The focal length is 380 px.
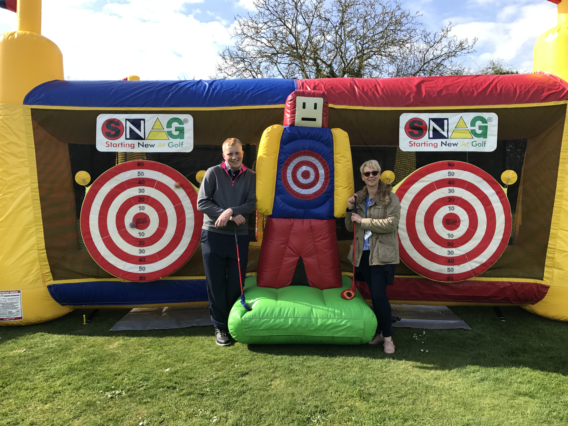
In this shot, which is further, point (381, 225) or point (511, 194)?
point (511, 194)

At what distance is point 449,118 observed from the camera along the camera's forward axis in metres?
3.57

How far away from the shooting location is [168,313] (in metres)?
3.88

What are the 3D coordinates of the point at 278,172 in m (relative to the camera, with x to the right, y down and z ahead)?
(-0.05, -0.35, 3.28)

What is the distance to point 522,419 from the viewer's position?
223 cm

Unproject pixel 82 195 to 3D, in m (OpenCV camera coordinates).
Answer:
(-1.97, -0.17, 3.67)

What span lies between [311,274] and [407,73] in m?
12.3

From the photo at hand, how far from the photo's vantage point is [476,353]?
3039 millimetres

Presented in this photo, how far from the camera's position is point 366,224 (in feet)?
9.61

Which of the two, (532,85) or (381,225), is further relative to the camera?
(532,85)

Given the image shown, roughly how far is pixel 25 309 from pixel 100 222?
3.49 ft

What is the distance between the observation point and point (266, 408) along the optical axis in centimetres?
231

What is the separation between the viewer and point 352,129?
363cm

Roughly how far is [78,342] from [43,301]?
70cm

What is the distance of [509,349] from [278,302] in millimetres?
1944

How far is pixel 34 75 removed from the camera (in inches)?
142

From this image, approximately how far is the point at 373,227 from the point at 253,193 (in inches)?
41.0

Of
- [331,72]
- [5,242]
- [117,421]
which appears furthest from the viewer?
[331,72]

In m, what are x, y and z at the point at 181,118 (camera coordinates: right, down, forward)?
(-0.99, -0.90, 3.62)

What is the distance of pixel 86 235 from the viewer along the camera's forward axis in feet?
11.8

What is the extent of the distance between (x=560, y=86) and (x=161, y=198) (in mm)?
3896

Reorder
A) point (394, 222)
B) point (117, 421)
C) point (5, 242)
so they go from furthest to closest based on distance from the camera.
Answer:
1. point (5, 242)
2. point (394, 222)
3. point (117, 421)

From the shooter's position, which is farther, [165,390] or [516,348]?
[516,348]
